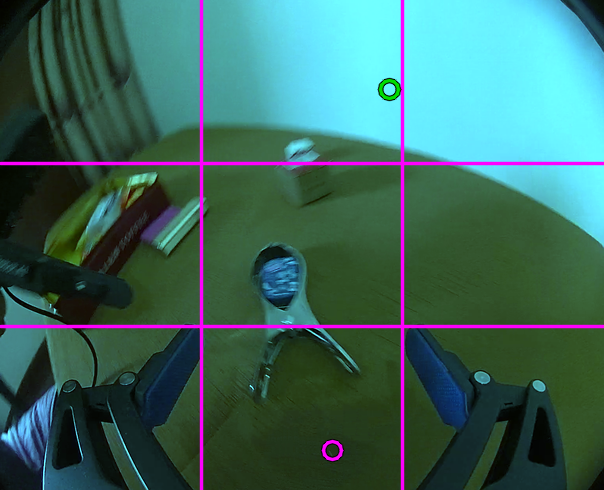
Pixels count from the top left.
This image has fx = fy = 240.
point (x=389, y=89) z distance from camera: 305 mm
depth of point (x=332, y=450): 102 mm
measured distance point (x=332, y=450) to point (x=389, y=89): 438 mm
